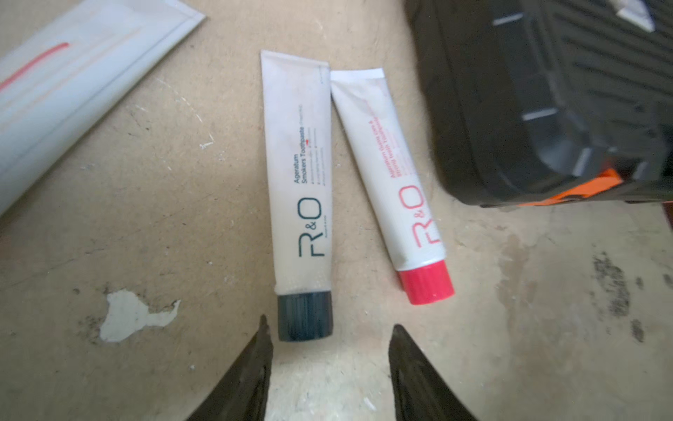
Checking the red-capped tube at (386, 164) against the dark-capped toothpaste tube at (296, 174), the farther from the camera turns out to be the red-capped tube.
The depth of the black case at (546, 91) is 124 millimetres.
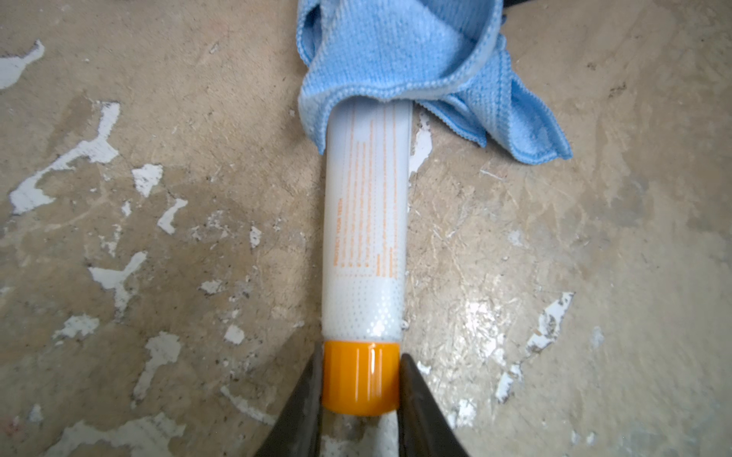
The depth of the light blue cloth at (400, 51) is 99 millimetres.
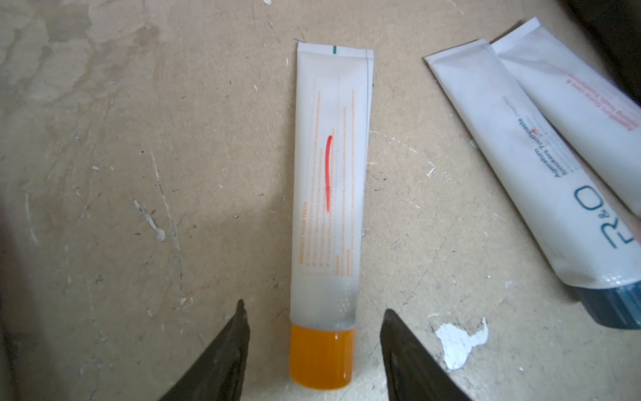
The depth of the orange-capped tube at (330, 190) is 106 millimetres.
